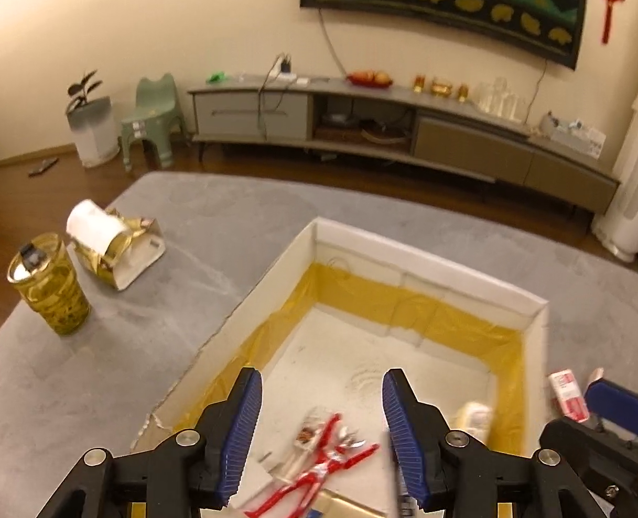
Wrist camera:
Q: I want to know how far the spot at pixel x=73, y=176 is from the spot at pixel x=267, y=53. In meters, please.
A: 1.54
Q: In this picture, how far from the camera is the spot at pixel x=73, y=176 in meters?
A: 1.74
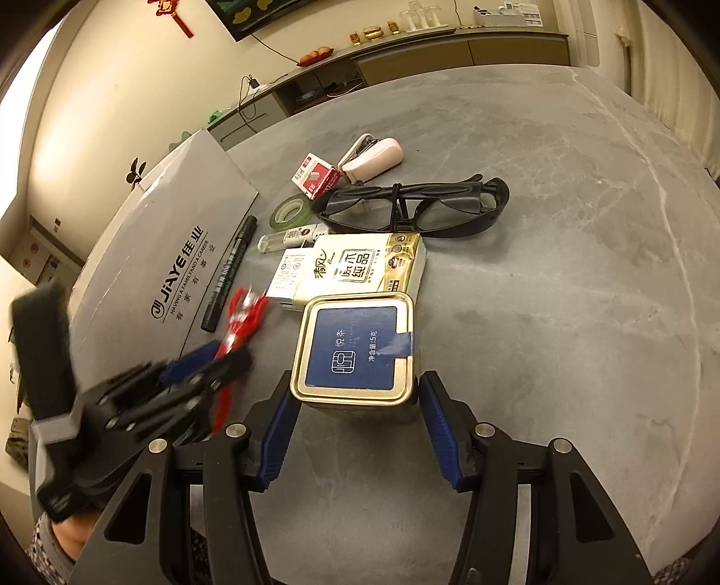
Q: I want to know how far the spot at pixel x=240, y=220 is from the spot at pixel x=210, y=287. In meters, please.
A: 0.10
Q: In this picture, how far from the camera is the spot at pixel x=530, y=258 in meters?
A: 0.15
